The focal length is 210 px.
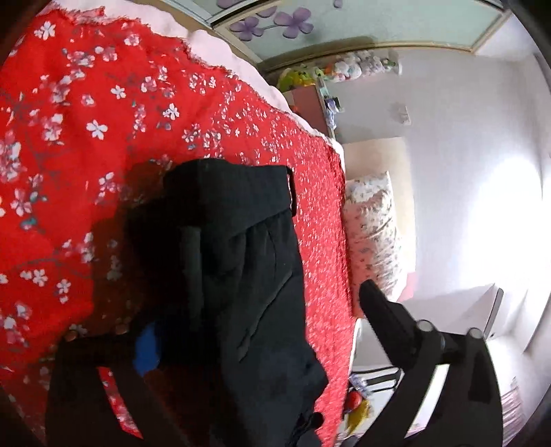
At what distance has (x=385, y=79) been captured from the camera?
1311 mm

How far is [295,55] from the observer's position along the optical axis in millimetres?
1345

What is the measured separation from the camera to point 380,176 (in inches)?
54.93

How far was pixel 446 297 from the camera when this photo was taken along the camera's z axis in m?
1.58

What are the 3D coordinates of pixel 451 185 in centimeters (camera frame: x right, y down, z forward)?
(155.1, -34.9, 135.3)

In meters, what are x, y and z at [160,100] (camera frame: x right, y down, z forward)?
(-0.063, -0.069, 0.089)

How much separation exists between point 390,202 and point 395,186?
477mm

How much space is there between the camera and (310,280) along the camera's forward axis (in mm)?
421

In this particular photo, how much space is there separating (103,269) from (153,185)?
0.160 ft

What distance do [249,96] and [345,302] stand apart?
950 millimetres

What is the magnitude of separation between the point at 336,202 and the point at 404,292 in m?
1.39

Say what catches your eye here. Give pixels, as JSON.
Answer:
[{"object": "pants", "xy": [240, 275]}]

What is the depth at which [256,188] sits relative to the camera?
0.463ft

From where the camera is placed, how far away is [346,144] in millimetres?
1498

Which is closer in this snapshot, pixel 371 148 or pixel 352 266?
pixel 352 266

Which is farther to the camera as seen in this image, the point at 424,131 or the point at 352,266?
the point at 424,131

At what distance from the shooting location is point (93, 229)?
0.06 m

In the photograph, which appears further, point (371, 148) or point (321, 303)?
point (371, 148)
